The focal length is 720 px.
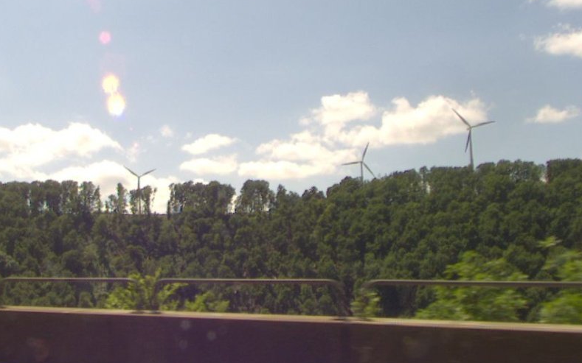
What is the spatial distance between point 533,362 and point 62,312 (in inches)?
209

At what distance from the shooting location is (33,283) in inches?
358

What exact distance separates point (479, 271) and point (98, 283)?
10989mm

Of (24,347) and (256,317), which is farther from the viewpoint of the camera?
(24,347)

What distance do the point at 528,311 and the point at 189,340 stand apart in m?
12.5

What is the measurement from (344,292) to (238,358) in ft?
4.31

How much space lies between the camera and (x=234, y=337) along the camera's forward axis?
775 centimetres

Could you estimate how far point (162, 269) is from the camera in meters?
23.4

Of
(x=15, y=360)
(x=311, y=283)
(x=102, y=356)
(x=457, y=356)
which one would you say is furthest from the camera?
(x=15, y=360)

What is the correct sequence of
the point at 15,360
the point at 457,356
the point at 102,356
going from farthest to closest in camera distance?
1. the point at 15,360
2. the point at 102,356
3. the point at 457,356

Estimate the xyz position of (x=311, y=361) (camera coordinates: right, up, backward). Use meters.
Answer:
(0.20, -1.77, -7.40)

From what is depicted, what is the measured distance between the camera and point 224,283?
805cm

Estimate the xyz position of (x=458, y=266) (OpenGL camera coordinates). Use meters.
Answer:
(3.84, -1.96, -17.93)

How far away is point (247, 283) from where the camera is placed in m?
7.98

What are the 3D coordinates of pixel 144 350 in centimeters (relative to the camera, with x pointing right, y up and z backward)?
(-170, -189, -814)

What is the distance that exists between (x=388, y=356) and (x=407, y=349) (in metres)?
0.21

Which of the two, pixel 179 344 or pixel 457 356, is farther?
pixel 179 344

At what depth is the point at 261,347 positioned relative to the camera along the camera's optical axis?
762 cm

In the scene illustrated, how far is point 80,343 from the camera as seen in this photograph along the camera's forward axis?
8.46 metres

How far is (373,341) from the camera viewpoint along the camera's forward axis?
7.22 m

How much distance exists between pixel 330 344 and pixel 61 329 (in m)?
3.48

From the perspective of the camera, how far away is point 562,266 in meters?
17.3

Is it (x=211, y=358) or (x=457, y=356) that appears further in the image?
(x=211, y=358)
